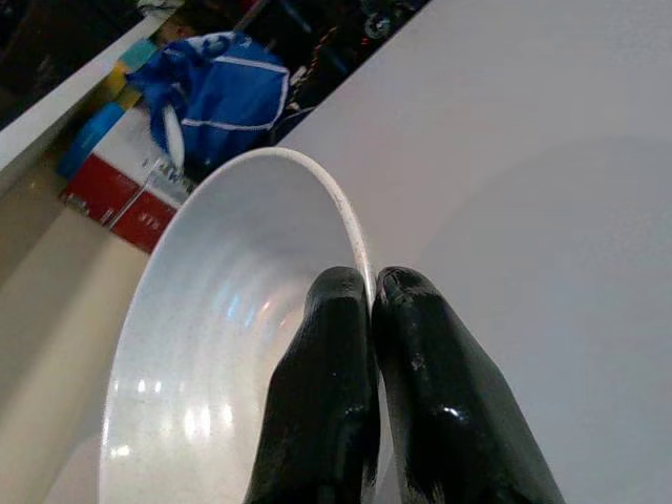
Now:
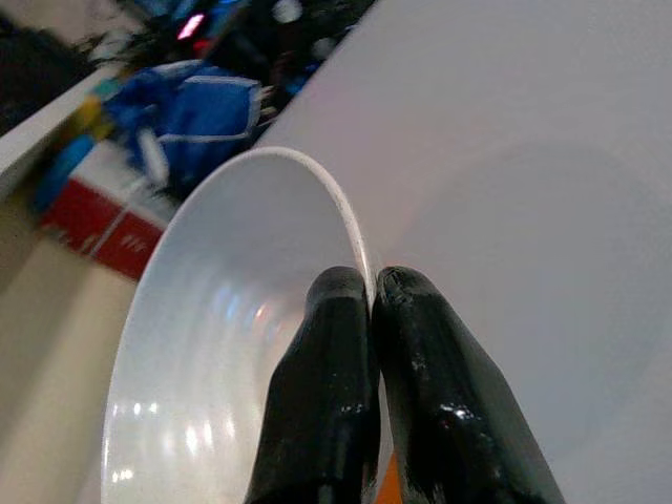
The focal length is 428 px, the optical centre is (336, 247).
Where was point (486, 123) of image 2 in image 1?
hidden
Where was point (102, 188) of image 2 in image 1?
[121, 166]
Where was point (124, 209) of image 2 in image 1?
[142, 188]
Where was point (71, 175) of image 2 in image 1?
[94, 150]
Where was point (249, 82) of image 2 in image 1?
[279, 69]
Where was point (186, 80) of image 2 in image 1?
[216, 58]
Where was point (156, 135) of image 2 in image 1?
[179, 118]
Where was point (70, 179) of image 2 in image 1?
[93, 153]
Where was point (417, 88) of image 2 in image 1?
[402, 202]
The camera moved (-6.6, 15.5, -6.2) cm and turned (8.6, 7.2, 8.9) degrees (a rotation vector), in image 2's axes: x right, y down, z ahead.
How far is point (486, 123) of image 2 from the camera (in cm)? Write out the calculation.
Same point in image 1: hidden, so can't triangulate
Estimated depth ≈ 28.4 cm
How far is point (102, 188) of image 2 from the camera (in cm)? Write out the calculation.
Same point in image 1: (121, 166)
Lens distortion: small
Corrected for the turn = (121, 166) rotated by (-8.6, -7.2, -8.9) degrees = (46, 268)
Shift in y = 268 − 188 = 80 px
Pixels from centre = 268 − 247 = 21 px
Depth = (focal length × move down − pixels from centre × move ahead) ÷ shift = (428 × 15.5 − 21 × (-6.2)) ÷ 80 = (6634 − (-130.2)) ÷ 80 = 6764.2 ÷ 80 = 84.6 cm
